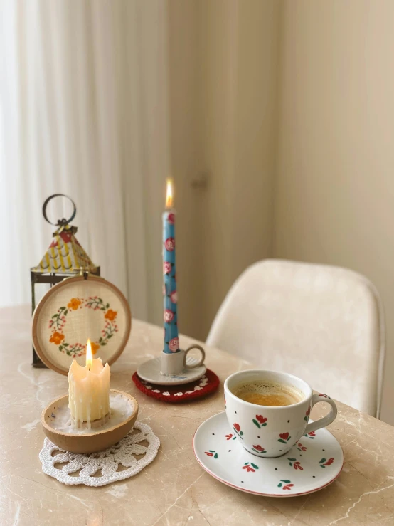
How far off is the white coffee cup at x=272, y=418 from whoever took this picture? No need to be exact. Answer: Around 77 cm
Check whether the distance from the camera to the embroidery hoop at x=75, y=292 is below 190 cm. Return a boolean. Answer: True
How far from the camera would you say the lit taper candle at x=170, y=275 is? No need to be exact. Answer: Around 98 cm
